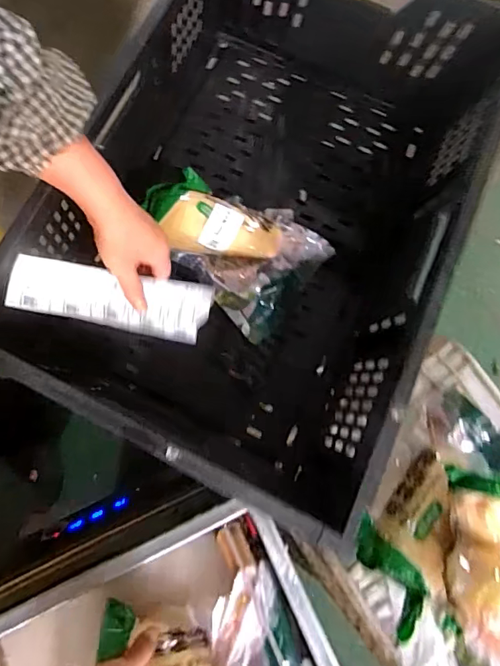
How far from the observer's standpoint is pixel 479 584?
56.1 cm

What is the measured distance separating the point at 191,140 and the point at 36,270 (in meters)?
0.357

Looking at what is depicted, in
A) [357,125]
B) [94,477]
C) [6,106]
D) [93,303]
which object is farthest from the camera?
[94,477]

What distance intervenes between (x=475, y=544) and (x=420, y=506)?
0.058 metres

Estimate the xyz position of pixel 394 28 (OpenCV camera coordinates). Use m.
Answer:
(0.190, -0.401, 0.593)

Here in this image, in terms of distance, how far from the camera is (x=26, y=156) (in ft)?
1.078

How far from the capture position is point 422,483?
0.630m

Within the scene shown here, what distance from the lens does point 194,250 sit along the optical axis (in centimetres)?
61.3

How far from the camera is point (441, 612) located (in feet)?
2.234

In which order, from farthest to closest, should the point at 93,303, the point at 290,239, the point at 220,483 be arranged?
the point at 290,239 → the point at 93,303 → the point at 220,483

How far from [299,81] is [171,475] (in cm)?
67.1

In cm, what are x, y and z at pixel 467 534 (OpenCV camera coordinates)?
(22.7, 20.7, 59.2)

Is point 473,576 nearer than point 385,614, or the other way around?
point 473,576

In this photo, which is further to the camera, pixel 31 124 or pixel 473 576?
pixel 473 576

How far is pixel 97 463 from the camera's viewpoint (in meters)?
1.119

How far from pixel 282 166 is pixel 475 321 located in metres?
0.862

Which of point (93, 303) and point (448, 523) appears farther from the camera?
point (448, 523)

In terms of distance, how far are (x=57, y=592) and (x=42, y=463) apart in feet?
2.028

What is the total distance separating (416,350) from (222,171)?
1.226ft

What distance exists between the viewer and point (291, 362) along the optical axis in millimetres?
661

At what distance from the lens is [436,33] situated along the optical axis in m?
0.586

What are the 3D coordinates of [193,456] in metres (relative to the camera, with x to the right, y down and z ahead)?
(-0.050, 0.099, 0.418)

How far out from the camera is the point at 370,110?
723mm
